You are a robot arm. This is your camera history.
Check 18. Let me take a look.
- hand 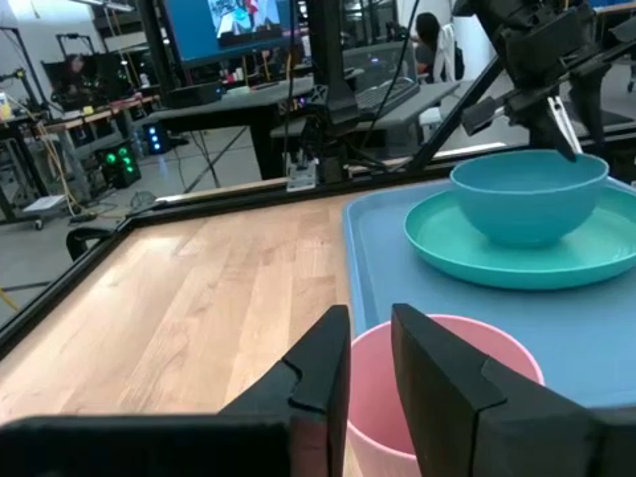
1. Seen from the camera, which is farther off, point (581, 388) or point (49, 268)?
point (49, 268)
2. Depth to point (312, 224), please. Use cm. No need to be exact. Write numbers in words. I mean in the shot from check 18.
sixty-four centimetres
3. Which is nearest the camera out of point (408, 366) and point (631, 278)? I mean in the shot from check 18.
point (408, 366)
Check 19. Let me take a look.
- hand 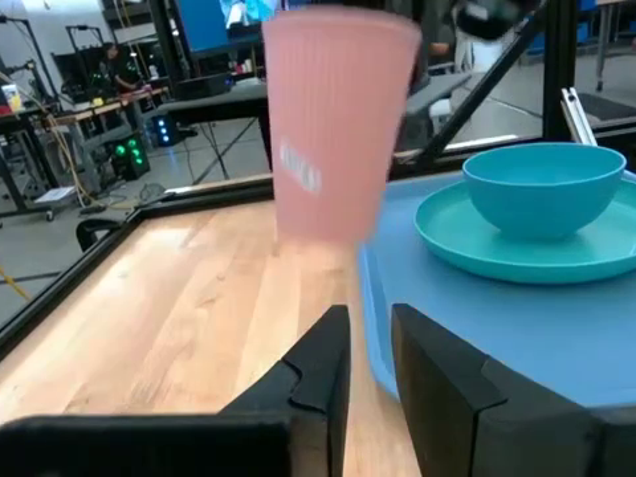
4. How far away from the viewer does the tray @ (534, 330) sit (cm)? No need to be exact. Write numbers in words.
thirty-three centimetres
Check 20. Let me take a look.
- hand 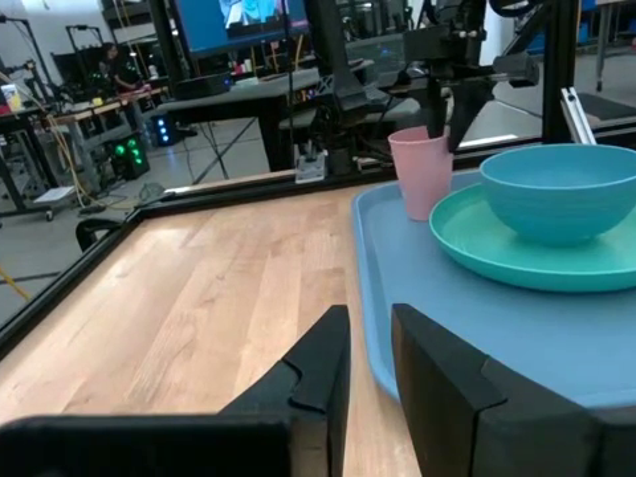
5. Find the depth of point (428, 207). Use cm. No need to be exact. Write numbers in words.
fifty-five centimetres
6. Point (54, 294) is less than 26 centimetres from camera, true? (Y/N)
N
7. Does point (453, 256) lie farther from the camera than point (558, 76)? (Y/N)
N
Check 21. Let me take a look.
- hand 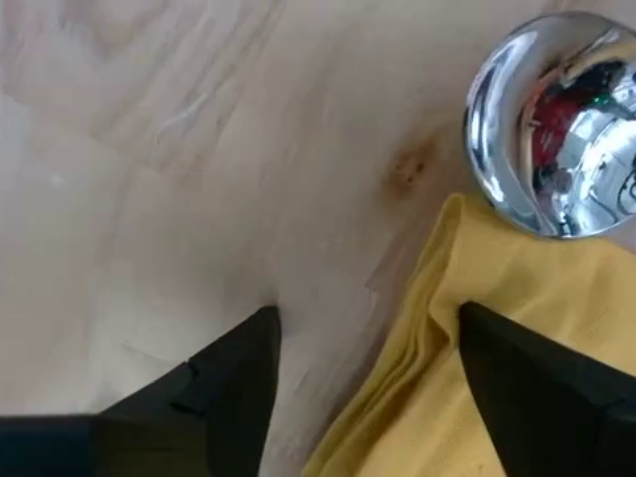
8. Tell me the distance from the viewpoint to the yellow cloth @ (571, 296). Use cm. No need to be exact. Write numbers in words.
ten centimetres
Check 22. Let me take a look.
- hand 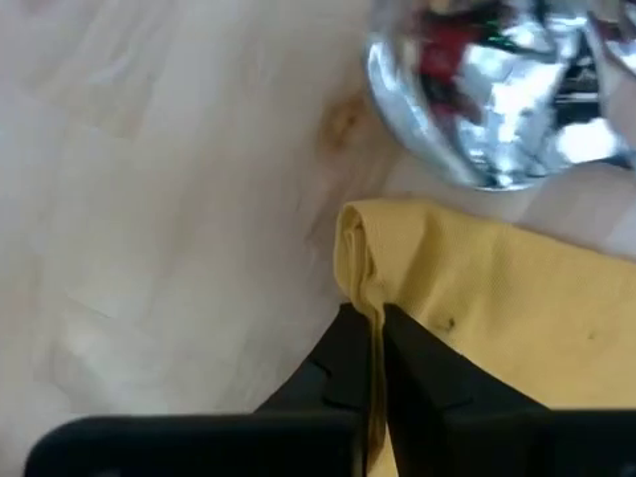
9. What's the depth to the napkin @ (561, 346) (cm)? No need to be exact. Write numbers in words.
twelve centimetres
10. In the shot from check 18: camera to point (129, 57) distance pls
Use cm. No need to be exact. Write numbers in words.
four hundred thirty-three centimetres
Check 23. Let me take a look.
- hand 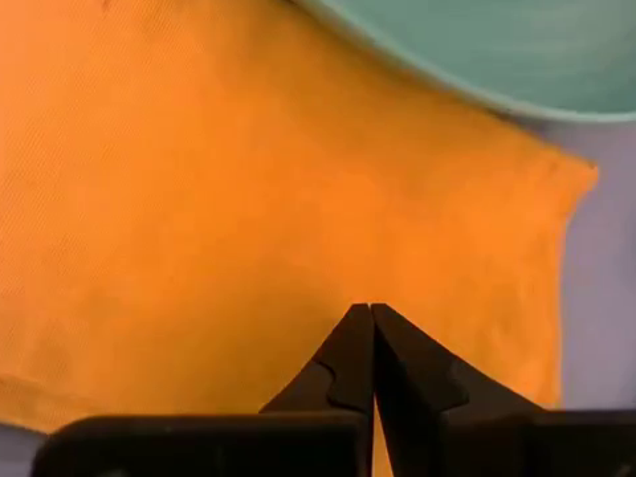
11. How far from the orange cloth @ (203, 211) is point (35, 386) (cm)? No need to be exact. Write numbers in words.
six centimetres
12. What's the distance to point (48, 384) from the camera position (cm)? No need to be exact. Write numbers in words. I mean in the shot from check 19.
thirty-eight centimetres
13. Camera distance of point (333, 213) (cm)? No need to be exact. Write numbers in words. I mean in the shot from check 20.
sixty-four centimetres
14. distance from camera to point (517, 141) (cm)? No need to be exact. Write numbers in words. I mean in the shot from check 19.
seventy-six centimetres
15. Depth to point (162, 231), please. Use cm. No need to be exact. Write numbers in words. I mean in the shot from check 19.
seventy-one centimetres
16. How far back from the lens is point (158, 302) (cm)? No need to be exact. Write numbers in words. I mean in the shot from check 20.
forty-nine centimetres
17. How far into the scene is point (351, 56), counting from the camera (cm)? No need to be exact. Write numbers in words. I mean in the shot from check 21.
eight centimetres
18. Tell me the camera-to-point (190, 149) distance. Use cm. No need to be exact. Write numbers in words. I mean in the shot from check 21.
nine centimetres
